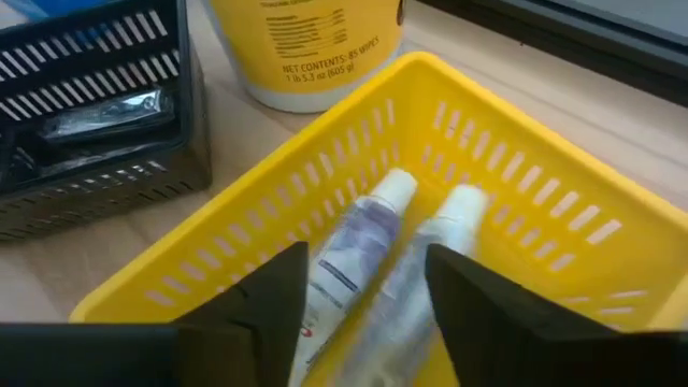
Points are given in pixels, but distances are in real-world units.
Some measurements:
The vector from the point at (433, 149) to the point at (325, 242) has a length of 6 cm.
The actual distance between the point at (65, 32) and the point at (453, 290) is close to 23 cm.
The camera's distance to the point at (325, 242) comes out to 14 cm.
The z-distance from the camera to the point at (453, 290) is 9 cm.
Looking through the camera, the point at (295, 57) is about 16 cm away.
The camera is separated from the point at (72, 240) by 18 cm.
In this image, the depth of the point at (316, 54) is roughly 16 cm.
